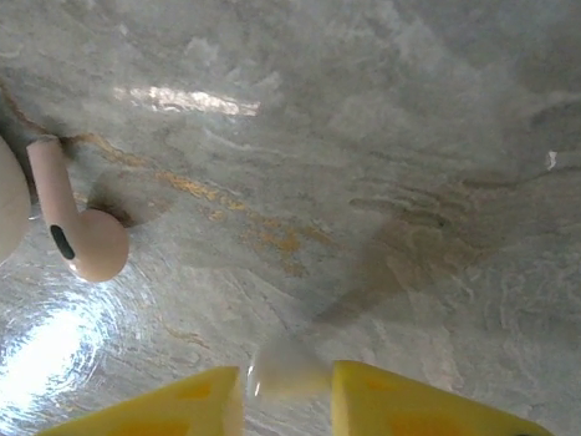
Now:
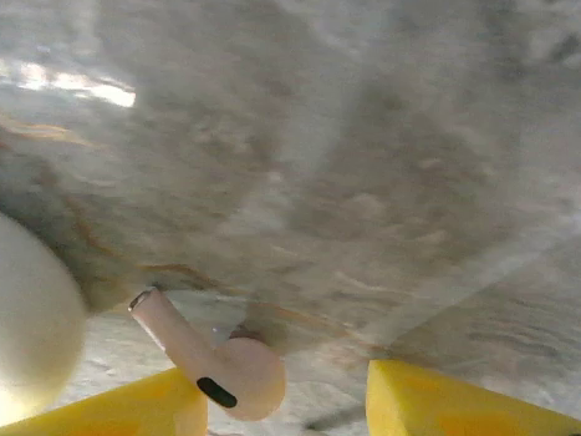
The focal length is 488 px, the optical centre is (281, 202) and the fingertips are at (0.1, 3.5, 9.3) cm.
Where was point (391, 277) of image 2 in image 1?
[254, 133]
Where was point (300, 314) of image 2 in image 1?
[192, 183]
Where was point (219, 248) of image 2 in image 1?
[108, 113]
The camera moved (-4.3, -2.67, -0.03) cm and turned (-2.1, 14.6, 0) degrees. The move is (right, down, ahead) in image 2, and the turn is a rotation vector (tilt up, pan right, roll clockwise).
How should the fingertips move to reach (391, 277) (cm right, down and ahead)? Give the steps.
In image 1: (254, 133)
Lens distortion: small
Corrected for the turn = (254, 133) rotated by (2.1, -14.6, 0) degrees = (124, 111)
Disparity in x = 124 - 391 = -267 px
Pixels from centre = 124 - 281 = -157 px
Depth = (focal length * move right - pixels from centre * move ahead) / disparity = (488 * (-4.3) - (-157) * (-0.03)) / (-267) = (-2098.4 - 4.71) / (-267) = -2103.11 / (-267) = 7.9 cm
Right of the camera = (x - centre x) * depth / focal length = (391 - 281) * 7.9 / 488 = 1.8 cm
Down from the camera = (y - centre y) * depth / focal length = (277 - 202) * 7.9 / 488 = 1.2 cm
From the fingertips = (right, down, depth) - fingertips = (1.8, 1.2, 7.9) - (0.1, 3.5, 9.3) = (1.7, -2.3, -1.4) cm
If I closed now, would that point be between the fingertips? no
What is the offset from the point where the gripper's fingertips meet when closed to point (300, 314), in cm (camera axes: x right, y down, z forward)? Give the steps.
In image 1: (192, 183)
Lens distortion: small
Corrected for the turn = (192, 183) rotated by (2.1, -14.6, 0) degrees = (54, 163)
Disparity in x = 54 - 300 = -246 px
Pixels from centre = 54 - 281 = -227 px
Depth = (focal length * move right - pixels from centre * move ahead) / disparity = (488 * (-4.3) - (-227) * (-0.03)) / (-246) = (-2098.4 - 6.81) / (-246) = -2105.21 / (-246) = 8.6 cm
Right of the camera = (x - centre x) * depth / focal length = (300 - 281) * 8.6 / 488 = 0.3 cm
Down from the camera = (y - centre y) * depth / focal length = (314 - 202) * 8.6 / 488 = 2.0 cm
From the fingertips = (right, down, depth) - fingertips = (0.3, 2.0, 8.6) - (0.1, 3.5, 9.3) = (0.2, -1.5, -0.7) cm
If I closed now, would that point be between the fingertips? maybe
